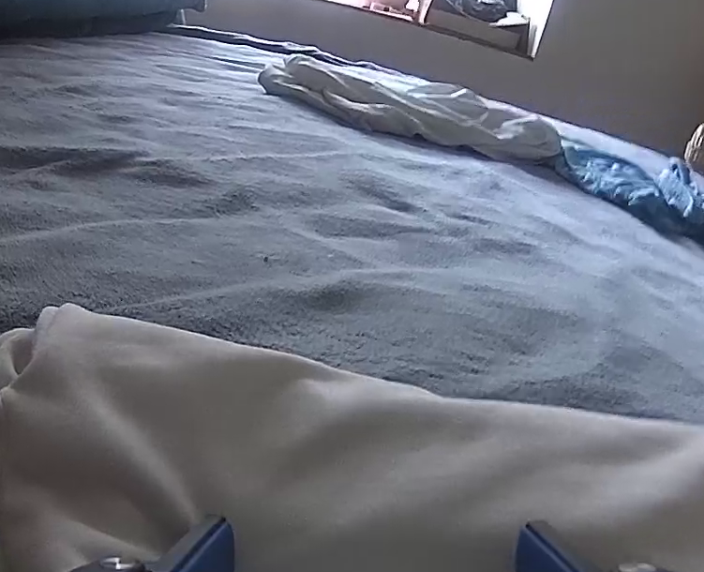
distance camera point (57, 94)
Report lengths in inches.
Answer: roughly 24.2 inches
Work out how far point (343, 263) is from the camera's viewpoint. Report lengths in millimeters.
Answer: roughly 381 millimeters
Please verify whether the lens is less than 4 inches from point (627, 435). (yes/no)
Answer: no
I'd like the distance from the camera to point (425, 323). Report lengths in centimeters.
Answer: roughly 33.0 centimeters
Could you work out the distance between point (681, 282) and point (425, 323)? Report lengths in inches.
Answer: roughly 12.7 inches
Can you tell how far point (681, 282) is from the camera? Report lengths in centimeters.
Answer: roughly 54.2 centimeters
